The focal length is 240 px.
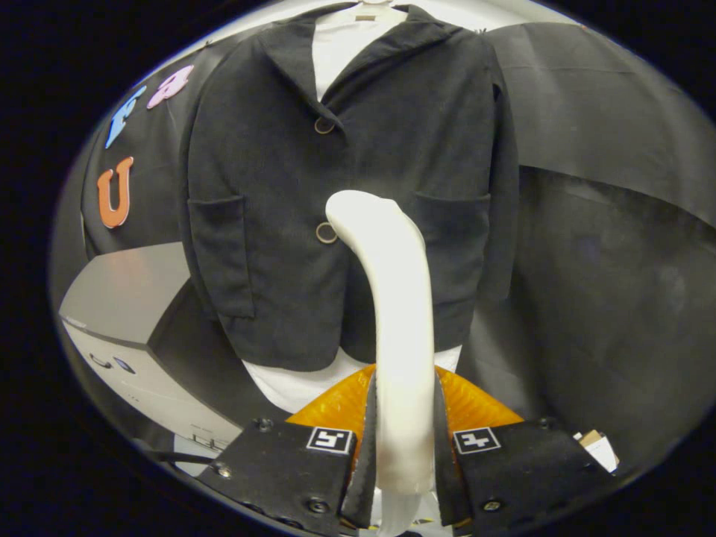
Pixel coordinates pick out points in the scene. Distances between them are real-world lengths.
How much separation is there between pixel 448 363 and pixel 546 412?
60.4 cm

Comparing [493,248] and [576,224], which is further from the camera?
[576,224]

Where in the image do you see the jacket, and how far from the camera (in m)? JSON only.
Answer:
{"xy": [344, 181], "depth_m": 0.216}

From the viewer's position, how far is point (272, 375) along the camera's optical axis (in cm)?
29.5

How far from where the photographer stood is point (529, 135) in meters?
0.364

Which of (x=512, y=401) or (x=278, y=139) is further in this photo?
(x=512, y=401)

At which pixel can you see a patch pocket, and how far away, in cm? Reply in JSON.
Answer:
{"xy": [221, 253], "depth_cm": 23.0}

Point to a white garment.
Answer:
(340, 45)

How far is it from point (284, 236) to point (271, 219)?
0.96 inches

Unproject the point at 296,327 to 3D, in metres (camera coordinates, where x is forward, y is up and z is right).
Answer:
(0.262, -0.076, -0.073)

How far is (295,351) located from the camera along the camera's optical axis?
10.64 inches

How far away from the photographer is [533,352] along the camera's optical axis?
50.9 centimetres

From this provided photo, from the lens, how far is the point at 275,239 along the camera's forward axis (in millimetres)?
231

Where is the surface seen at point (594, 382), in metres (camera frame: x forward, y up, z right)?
(0.291, -0.333, 0.552)

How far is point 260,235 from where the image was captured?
22.8cm

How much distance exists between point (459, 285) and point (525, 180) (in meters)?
0.423

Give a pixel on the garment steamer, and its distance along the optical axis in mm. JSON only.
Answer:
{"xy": [392, 313], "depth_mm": 121}

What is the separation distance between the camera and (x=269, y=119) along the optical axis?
18.1 centimetres

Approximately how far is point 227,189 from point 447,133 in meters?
0.234

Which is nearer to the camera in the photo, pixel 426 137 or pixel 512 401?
pixel 426 137

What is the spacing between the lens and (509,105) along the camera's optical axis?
0.656 ft
